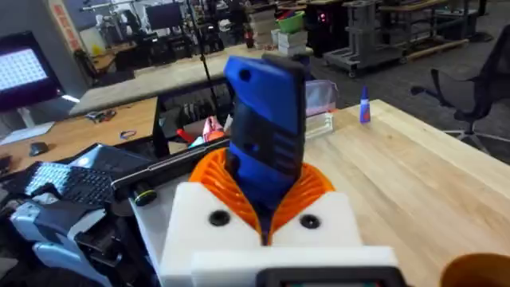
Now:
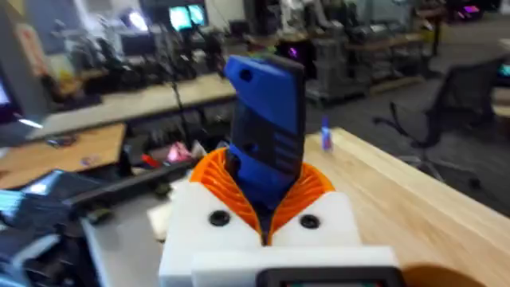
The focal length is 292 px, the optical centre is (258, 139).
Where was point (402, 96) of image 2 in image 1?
[444, 62]
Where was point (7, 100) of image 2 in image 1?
[46, 76]
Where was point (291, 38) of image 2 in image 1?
[319, 1]
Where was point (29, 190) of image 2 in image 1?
[75, 163]
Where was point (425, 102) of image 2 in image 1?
[469, 68]
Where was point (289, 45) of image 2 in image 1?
[318, 10]
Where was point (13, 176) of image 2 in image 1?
[59, 149]
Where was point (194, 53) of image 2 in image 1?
[220, 21]
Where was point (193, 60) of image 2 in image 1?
[219, 30]
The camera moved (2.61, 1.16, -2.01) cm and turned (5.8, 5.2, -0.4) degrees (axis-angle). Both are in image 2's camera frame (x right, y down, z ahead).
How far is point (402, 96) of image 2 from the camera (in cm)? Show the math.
In image 1: (444, 62)
Lens distortion: small
Without the rotation = (444, 62) rotated by (-5.8, -5.2, 0.4) degrees = (406, 97)
Disparity in x = 406 - 402 = 4 px, too small to triangulate
Depth by eye ≈ 383.9 cm
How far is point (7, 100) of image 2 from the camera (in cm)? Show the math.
In image 1: (46, 76)
Lens distortion: small
Without the rotation = (46, 76) rotated by (-5.8, -5.2, 0.4) degrees = (7, 101)
Disparity in y = 101 - 100 = 1 px, too small to triangulate
Depth by eye ≈ 151.2 cm
